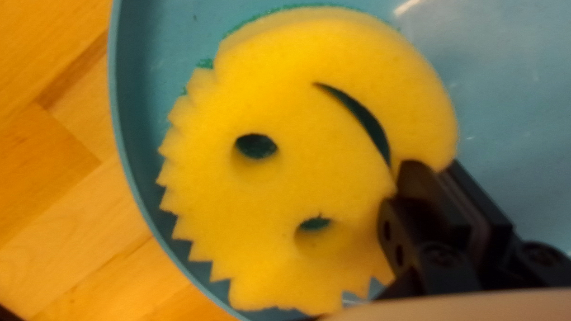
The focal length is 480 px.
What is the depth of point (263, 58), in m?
0.136
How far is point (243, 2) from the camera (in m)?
0.163
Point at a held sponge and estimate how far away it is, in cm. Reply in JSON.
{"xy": [293, 170], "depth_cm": 15.2}
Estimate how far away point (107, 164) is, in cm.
19.6
